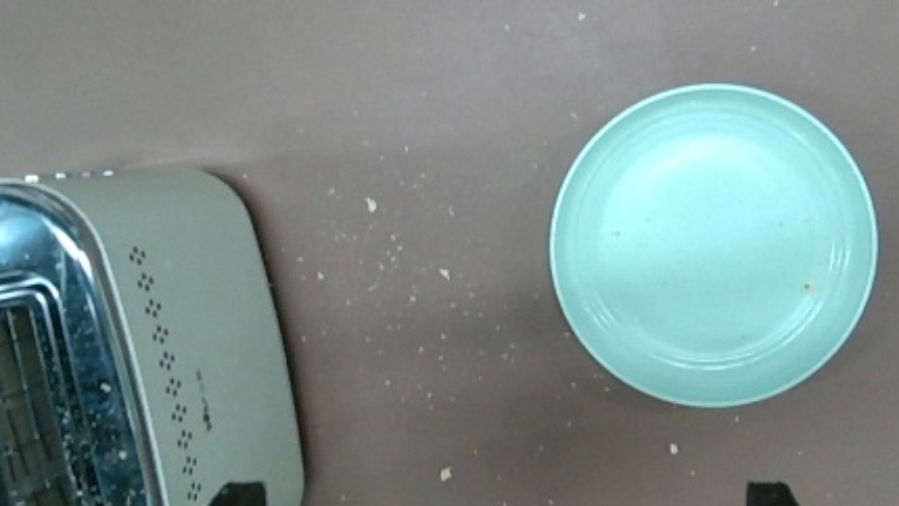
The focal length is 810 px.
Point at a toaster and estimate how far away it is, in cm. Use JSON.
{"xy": [86, 373], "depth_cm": 35.6}
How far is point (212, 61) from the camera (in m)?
0.531
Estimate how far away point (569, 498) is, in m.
0.538
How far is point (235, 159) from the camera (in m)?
0.535
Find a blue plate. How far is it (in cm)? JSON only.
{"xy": [713, 241], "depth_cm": 51.7}
